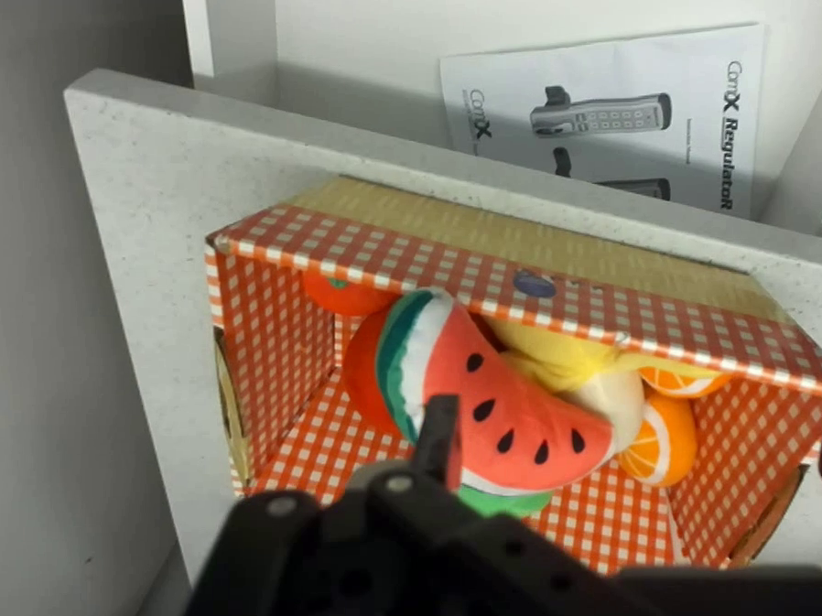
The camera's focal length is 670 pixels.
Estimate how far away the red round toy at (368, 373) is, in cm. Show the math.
Physical size ≈ 5.2 cm
Edge pixels: (364, 320), (372, 426)
Size in pixels = √((372 - 364)² + (426 - 320)²) = 106 px
Depth = focal length × physical size / size in pixels = 670 × 5.2 / 106 = 32.9 cm
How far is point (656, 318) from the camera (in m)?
0.27
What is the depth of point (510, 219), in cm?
33.8
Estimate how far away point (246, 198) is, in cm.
36.2
